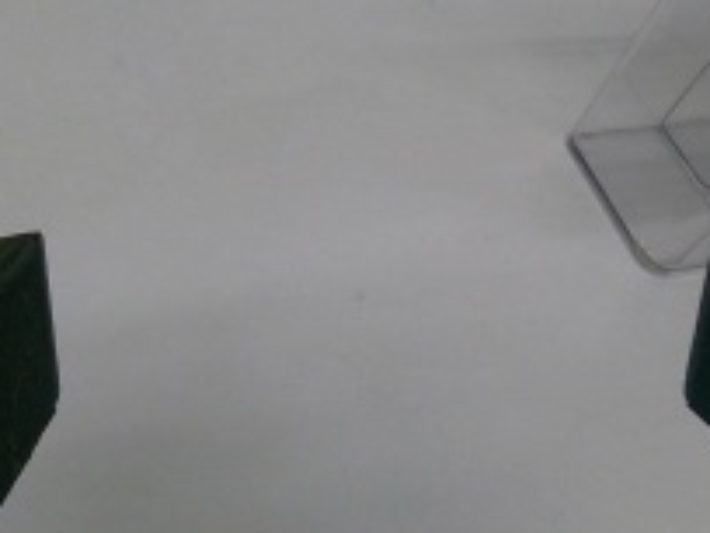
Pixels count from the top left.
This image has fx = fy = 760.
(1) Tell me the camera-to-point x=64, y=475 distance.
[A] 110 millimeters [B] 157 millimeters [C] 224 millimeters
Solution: [B] 157 millimeters
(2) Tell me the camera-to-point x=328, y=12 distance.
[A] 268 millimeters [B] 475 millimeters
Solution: [A] 268 millimeters
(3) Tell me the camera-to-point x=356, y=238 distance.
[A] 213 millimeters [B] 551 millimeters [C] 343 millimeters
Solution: [A] 213 millimeters
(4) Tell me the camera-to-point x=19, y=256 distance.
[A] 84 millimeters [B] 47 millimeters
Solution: [A] 84 millimeters
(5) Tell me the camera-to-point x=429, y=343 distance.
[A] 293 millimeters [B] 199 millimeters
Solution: [B] 199 millimeters
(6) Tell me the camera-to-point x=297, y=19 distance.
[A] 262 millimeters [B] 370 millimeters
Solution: [A] 262 millimeters
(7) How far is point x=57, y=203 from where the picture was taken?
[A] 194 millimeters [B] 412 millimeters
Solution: [A] 194 millimeters
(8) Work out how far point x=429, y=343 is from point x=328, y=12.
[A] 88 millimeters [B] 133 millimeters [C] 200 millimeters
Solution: [B] 133 millimeters
